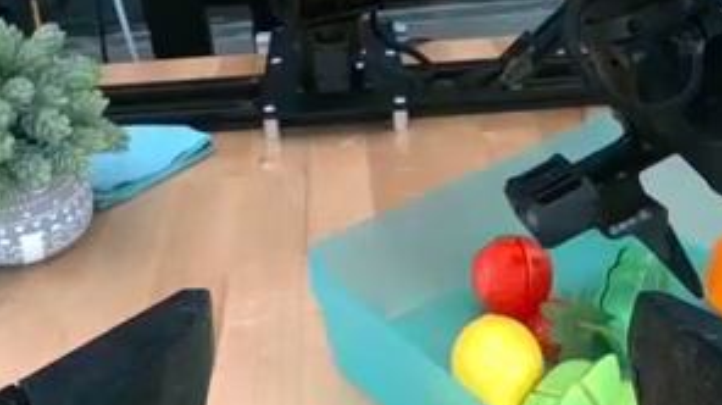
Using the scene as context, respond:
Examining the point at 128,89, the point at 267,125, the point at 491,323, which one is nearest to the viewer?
the point at 491,323

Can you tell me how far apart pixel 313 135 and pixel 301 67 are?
0.063 metres

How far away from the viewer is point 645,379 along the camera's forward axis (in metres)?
0.102

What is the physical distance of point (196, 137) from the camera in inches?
24.68

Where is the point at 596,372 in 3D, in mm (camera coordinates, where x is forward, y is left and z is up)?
(343, -102, -73)

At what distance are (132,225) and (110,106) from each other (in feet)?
0.615

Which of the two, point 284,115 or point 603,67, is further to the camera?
point 284,115

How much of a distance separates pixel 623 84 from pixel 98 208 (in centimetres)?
37.9

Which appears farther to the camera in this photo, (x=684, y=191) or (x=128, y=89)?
(x=128, y=89)

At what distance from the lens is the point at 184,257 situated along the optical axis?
0.510m

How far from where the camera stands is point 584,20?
34.5cm

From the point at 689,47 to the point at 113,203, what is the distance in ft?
1.326

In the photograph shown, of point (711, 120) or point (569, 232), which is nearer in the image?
point (711, 120)

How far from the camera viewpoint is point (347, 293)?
36.3 centimetres

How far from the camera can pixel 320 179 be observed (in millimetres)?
590

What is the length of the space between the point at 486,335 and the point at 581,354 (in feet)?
0.188

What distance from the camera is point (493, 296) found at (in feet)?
1.402

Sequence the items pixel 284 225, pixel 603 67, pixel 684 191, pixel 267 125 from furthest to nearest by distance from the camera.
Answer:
pixel 267 125 > pixel 284 225 > pixel 684 191 > pixel 603 67

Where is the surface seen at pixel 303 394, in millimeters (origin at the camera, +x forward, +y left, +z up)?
(403, 29, -97)

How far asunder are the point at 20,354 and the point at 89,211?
0.388 ft

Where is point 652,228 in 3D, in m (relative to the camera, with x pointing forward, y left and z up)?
(0.370, -0.136, -0.012)

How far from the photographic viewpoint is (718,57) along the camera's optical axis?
1.062 ft

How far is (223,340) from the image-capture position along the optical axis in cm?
44.1
